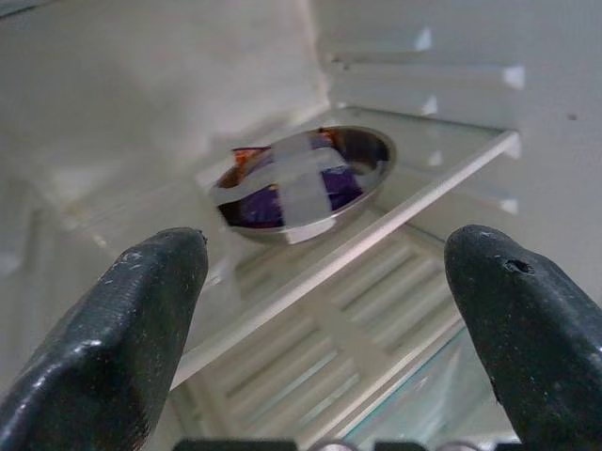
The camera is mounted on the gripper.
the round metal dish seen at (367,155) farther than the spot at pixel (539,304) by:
26.4 cm
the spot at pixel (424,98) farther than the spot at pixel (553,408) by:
32.2 cm
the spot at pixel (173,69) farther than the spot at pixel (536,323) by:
33.9 cm
